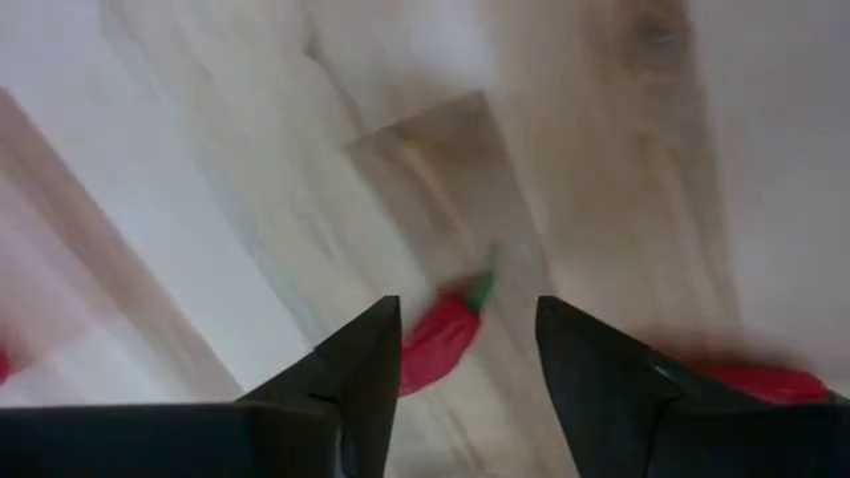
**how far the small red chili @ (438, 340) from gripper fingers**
Around 23 mm to the small red chili @ (438, 340).

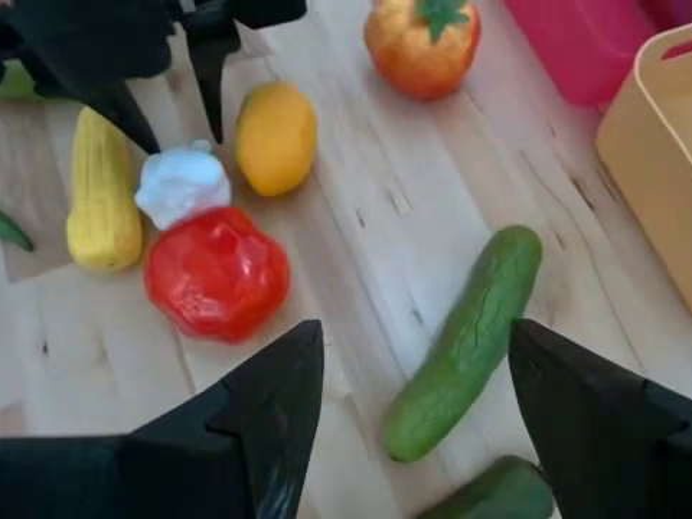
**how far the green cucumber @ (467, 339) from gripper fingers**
Around 164 mm to the green cucumber @ (467, 339).

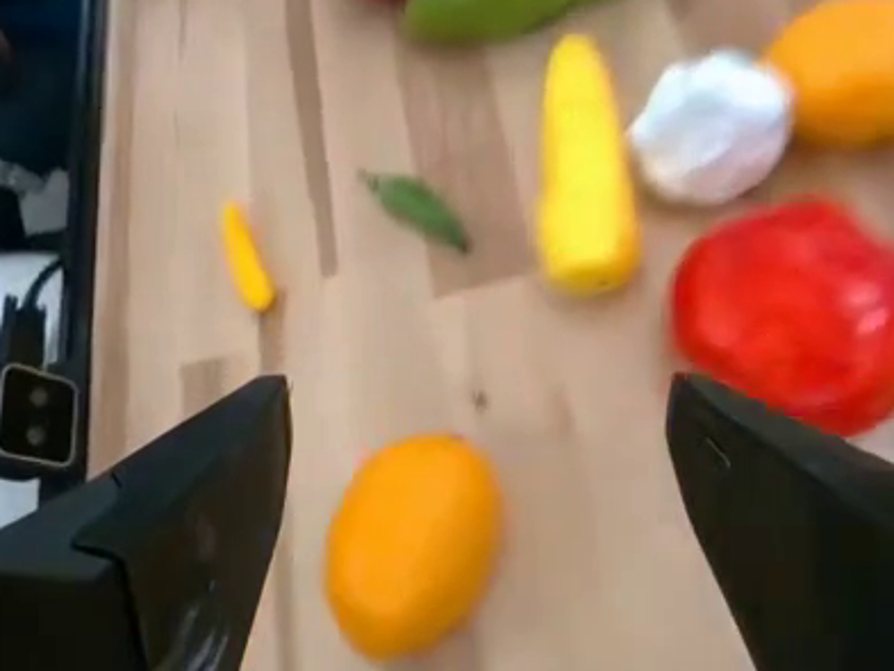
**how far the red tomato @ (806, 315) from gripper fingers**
Around 154 mm to the red tomato @ (806, 315).

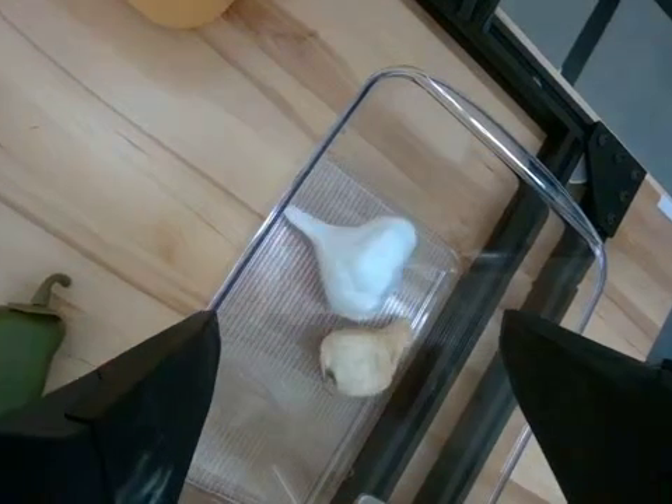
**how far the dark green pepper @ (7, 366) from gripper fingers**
Around 175 mm to the dark green pepper @ (7, 366).

